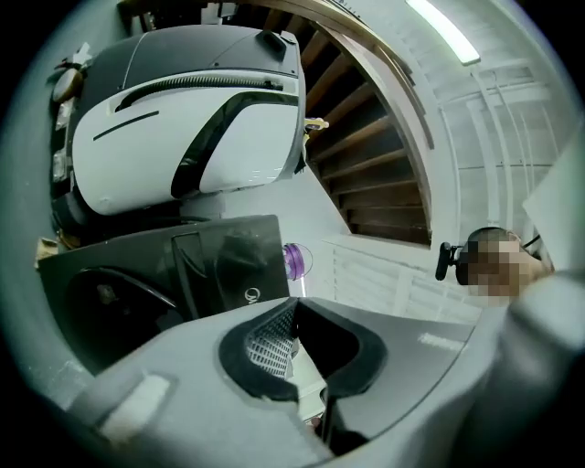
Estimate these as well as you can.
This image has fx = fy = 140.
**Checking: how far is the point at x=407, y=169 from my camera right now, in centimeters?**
about 91.3 cm

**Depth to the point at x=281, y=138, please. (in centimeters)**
about 40.4 cm

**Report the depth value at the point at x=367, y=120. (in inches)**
about 33.0 in

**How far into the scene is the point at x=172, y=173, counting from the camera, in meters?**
about 0.310 m

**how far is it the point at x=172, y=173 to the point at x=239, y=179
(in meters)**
about 0.225 m

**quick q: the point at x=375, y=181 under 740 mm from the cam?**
no

